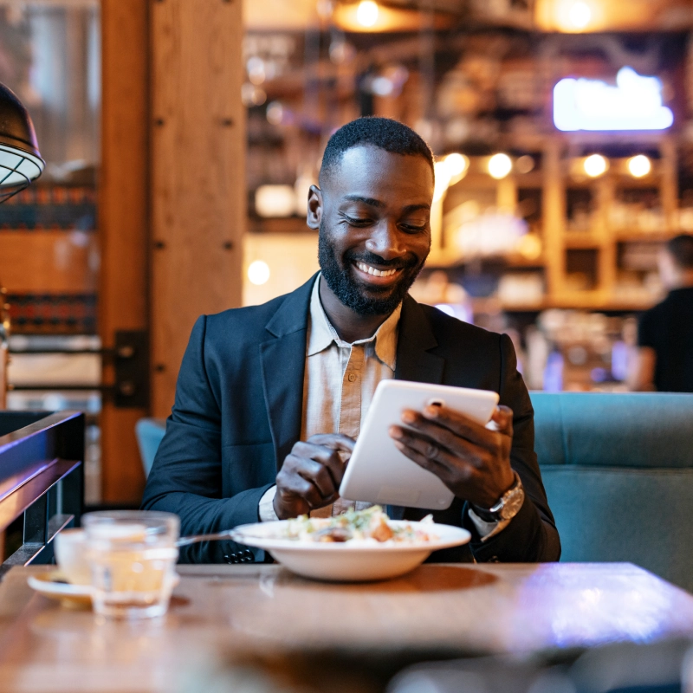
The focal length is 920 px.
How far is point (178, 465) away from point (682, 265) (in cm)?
275

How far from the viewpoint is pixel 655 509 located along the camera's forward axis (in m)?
1.89

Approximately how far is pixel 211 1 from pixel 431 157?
171cm

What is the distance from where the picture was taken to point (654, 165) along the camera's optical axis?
6285 mm

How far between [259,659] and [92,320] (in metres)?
2.69

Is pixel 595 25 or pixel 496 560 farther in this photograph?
pixel 595 25

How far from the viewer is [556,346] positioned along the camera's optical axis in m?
5.91

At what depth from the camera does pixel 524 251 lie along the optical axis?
20.4 ft

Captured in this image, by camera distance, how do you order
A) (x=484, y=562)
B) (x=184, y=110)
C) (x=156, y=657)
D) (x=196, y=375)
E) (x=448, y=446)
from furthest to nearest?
(x=184, y=110) → (x=196, y=375) → (x=484, y=562) → (x=448, y=446) → (x=156, y=657)

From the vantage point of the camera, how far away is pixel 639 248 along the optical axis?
20.7ft

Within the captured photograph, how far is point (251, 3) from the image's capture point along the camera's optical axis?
19.6ft

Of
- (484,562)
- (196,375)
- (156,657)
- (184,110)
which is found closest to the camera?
(156,657)

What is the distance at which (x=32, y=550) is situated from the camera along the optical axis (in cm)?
152

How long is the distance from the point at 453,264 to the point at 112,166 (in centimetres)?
349

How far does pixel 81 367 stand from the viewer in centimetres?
319

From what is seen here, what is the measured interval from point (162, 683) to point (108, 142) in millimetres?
2719

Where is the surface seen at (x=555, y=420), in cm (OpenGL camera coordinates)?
(44, -16, -193)

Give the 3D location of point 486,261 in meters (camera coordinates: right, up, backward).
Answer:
(0.94, 0.57, -6.20)

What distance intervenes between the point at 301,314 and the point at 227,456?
0.30 meters

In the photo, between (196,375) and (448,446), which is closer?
(448,446)

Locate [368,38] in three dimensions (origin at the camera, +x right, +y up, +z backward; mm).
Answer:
(146, 2030, -6074)

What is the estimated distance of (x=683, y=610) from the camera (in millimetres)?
947

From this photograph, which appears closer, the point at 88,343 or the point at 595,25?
the point at 88,343
